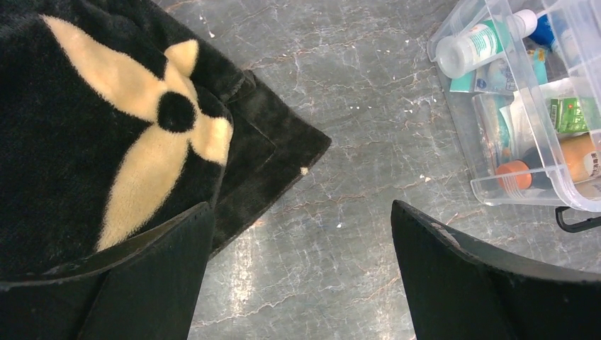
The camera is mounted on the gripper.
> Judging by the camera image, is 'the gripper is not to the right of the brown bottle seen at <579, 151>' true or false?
True.
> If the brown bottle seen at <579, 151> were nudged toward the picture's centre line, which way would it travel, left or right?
Left.
